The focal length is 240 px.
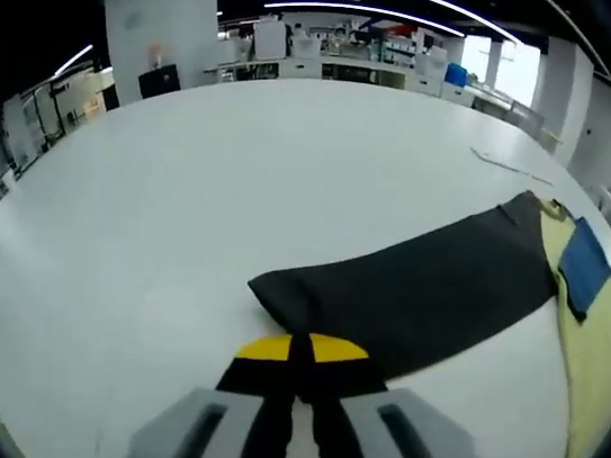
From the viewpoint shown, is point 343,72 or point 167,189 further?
point 343,72

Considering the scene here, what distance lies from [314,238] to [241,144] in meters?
0.226

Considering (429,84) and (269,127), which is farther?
(429,84)

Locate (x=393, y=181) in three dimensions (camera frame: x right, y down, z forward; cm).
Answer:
(10.8, -5.9, 27.6)

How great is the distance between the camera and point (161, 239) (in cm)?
20.2

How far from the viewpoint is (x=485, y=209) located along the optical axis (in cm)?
24.6

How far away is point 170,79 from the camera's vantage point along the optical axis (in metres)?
1.564

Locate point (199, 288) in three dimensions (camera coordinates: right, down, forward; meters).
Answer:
(-0.081, 0.045, 0.166)

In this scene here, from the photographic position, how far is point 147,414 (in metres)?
0.091

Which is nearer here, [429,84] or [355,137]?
[355,137]

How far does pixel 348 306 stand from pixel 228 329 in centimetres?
8.1

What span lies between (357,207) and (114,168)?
1.403 feet

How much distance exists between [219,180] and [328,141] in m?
0.180

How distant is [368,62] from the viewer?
6.111ft

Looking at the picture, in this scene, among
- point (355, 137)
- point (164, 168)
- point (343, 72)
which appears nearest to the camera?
point (164, 168)

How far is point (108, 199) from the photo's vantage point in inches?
10.04

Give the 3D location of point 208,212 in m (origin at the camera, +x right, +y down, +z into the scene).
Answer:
(-0.099, -0.018, 0.230)

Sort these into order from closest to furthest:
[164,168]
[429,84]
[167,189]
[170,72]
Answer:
[167,189]
[164,168]
[170,72]
[429,84]

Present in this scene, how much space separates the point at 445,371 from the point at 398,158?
0.292 meters

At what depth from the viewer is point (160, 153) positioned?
34.8 cm

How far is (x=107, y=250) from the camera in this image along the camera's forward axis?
18.9 centimetres

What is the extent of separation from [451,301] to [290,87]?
76.3 centimetres

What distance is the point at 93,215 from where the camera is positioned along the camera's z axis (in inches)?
9.10
